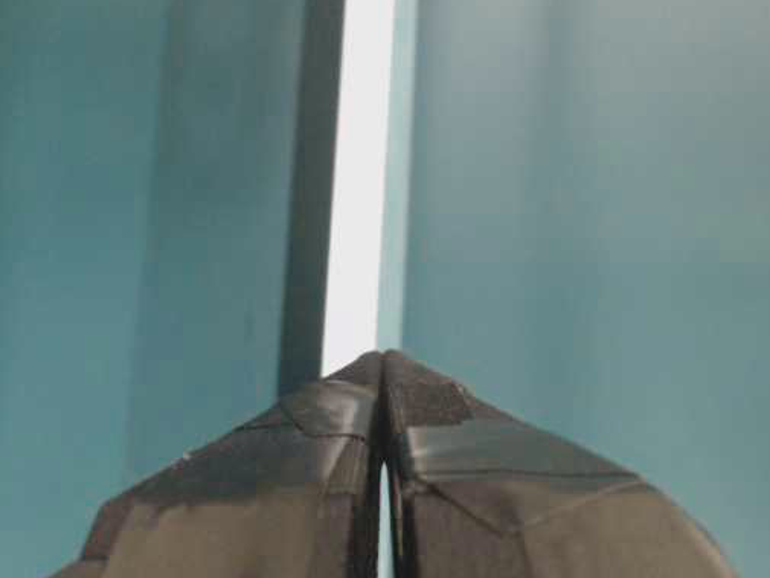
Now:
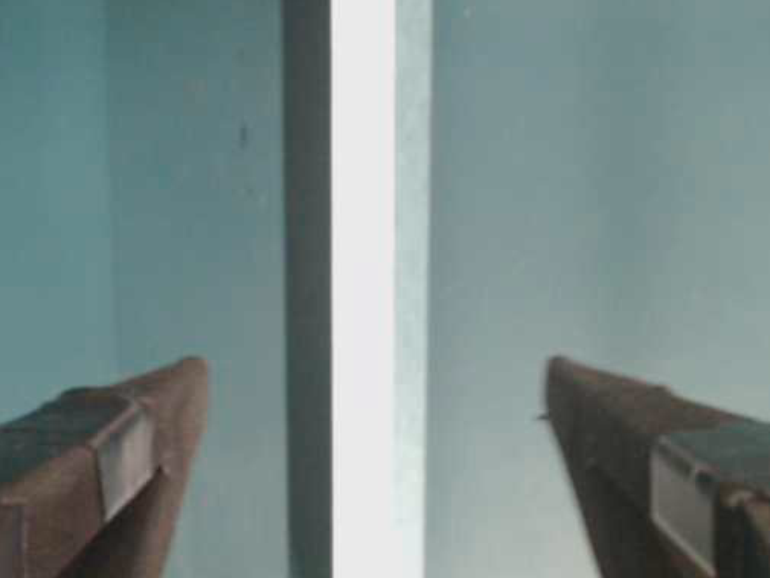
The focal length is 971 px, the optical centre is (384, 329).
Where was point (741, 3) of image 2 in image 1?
[649, 230]
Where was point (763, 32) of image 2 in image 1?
[666, 252]
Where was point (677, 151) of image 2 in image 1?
[603, 339]
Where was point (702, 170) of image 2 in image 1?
[623, 354]
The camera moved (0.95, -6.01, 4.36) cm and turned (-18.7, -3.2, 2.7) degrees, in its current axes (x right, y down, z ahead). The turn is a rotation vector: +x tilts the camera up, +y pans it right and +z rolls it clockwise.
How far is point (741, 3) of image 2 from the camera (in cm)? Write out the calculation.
Match in image 1: (649, 230)
Lens distortion: small
Corrected for the turn = (649, 230) rotated by (18.7, 3.2, -2.7) degrees = (724, -135)
Shift in y = -135 - 3 = -138 px
Pixels from centre = -135 - 329 = -464 px
Depth = (focal length * move down - pixels from centre * move ahead) / shift = (971 * (-6.01) - (-464) * 4.36) / (-138) = (-5835.71 - (-2023.04)) / (-138) = -3812.67 / (-138) = 27.6 cm
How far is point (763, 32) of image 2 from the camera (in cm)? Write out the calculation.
Match in image 1: (666, 252)
Lens distortion: small
Corrected for the turn = (666, 252) rotated by (18.7, 3.2, -2.7) degrees = (742, -110)
Shift in y = -110 - 32 = -142 px
Pixels from centre = -110 - 329 = -439 px
Depth = (focal length * move down - pixels from centre * move ahead) / shift = (971 * (-6.01) - (-439) * 4.36) / (-142) = (-5835.71 - (-1914.04)) / (-142) = -3921.67 / (-142) = 27.6 cm
